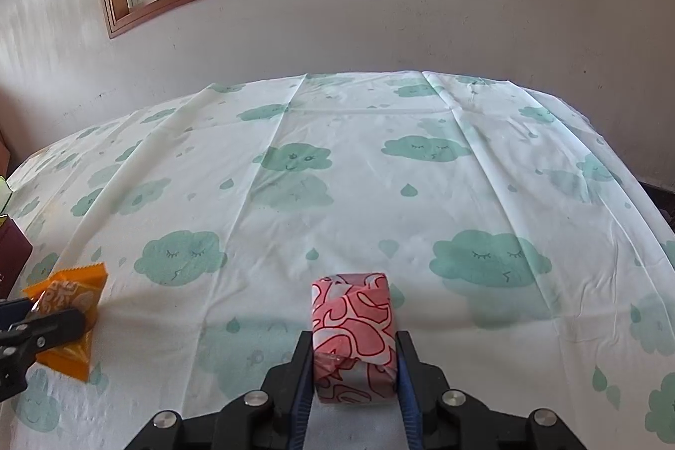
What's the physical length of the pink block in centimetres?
Around 5.0 centimetres.
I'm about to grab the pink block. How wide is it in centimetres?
Around 2.9 centimetres.
